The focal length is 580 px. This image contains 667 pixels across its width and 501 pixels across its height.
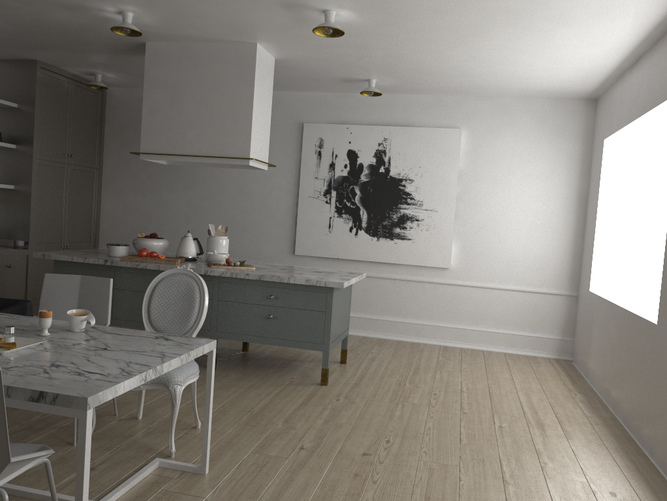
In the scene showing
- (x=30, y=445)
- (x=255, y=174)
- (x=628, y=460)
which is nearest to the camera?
(x=30, y=445)

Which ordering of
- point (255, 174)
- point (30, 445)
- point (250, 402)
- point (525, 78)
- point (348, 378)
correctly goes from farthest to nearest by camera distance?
point (255, 174) > point (525, 78) > point (348, 378) > point (250, 402) > point (30, 445)

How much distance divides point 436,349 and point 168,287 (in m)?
3.03

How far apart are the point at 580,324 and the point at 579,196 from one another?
1162 mm

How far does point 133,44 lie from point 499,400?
380 centimetres

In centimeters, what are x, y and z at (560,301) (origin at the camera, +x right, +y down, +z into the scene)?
(209, 47, 534)

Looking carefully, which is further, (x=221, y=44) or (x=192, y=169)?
(x=192, y=169)

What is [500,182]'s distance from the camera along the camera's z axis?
17.8 feet

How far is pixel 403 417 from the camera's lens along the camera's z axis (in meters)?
3.40

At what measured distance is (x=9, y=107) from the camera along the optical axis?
5.33 m

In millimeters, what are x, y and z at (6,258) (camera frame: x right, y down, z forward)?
(-2886, 69, 5103)

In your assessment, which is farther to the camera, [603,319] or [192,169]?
[192,169]

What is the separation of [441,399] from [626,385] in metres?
1.14

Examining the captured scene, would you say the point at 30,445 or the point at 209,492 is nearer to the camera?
the point at 30,445

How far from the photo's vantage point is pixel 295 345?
3961 millimetres

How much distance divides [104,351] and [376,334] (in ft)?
12.4

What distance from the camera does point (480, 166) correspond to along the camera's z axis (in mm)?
5449

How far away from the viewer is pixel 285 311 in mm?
3969

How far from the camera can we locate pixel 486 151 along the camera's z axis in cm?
543

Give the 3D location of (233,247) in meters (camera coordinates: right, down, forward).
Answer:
(-1.04, -0.03, 6.02)

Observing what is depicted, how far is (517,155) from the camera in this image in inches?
211

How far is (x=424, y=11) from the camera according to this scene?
3372 millimetres

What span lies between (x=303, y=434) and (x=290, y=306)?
1.10m
